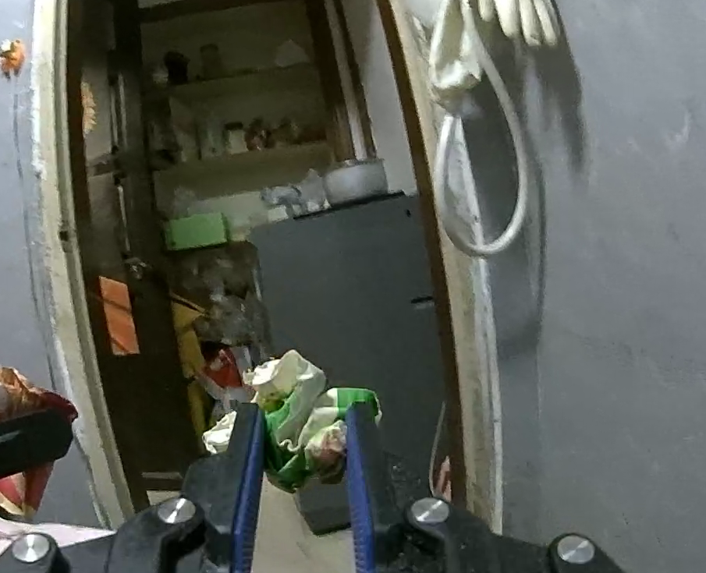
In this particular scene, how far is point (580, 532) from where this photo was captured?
0.722 m

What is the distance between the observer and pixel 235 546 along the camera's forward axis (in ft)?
0.231

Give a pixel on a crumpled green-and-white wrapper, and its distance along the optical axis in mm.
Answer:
(306,422), 121 mm

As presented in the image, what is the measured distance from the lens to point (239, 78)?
6.572 ft

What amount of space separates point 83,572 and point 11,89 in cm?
95.4

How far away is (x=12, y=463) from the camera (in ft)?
0.373

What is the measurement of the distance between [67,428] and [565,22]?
748mm

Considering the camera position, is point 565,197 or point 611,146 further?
point 565,197

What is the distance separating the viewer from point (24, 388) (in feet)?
0.442

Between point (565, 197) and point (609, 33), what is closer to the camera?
point (609, 33)

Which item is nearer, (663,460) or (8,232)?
(663,460)

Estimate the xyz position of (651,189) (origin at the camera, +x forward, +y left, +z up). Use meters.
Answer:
(0.510, -0.378, 0.123)

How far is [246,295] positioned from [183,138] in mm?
826

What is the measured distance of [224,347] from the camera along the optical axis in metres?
1.721

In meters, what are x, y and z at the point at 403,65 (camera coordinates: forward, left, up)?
(0.881, -0.109, 0.439)

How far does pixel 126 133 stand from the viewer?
4.954 feet

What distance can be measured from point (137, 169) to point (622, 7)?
1527 mm

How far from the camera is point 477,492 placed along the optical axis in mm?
885
